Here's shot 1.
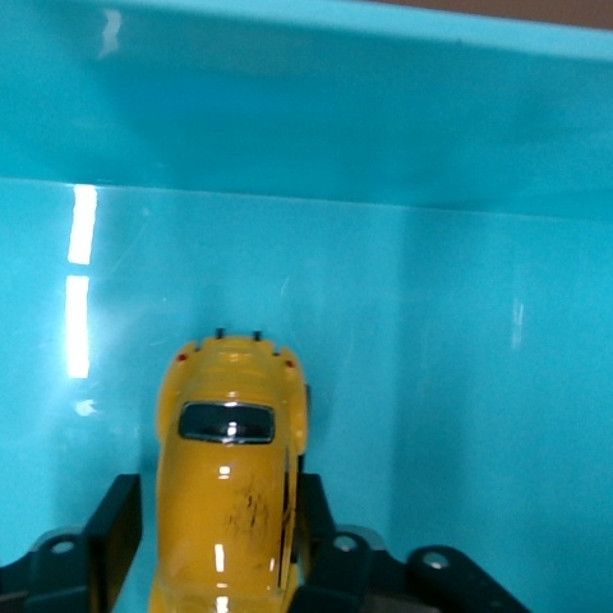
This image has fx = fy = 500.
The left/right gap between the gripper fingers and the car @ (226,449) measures 0.4 cm to the right.
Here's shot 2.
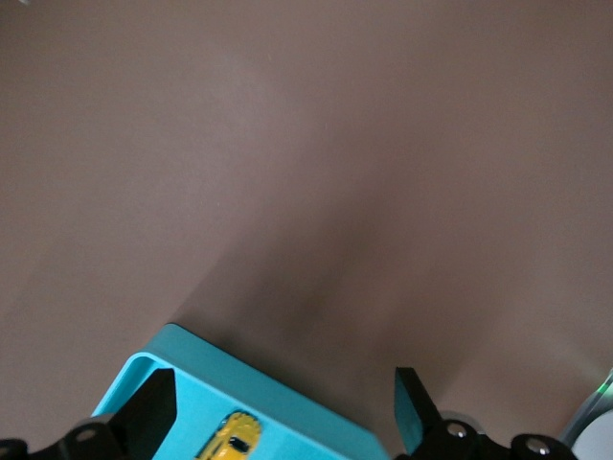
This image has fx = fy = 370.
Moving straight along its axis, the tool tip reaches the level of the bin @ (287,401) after 22.5 cm.
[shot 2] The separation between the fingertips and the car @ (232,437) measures 32.0 cm.
